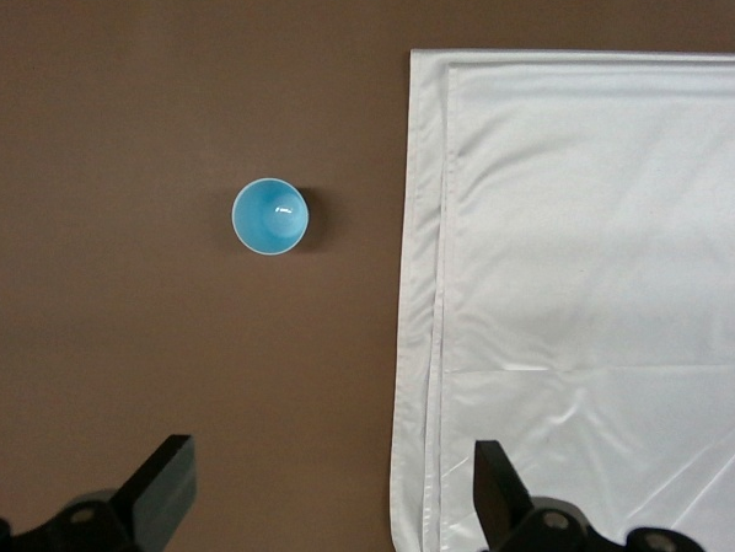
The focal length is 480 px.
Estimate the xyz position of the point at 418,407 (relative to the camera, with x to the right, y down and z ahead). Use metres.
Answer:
(0.063, 0.162, 0.584)

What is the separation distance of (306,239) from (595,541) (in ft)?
1.588

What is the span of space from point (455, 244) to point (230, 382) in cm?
32.2

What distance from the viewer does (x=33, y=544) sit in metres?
0.101

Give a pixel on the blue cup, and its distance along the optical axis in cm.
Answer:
(271,215), 55.6 cm

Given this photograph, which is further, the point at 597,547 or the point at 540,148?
the point at 540,148

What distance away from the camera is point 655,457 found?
1.931 feet

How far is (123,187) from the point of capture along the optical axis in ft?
1.822

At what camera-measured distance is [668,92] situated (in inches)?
20.79

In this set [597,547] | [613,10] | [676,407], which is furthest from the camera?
[676,407]

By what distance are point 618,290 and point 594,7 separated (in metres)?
0.316

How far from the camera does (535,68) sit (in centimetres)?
52.6

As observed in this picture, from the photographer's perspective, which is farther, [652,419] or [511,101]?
[652,419]

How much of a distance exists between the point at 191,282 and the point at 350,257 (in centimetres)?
19.5

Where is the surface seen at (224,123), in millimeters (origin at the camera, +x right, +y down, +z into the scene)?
(-164, -174, 544)

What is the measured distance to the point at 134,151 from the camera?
0.550 meters

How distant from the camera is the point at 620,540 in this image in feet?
1.954

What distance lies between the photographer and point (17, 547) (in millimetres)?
100
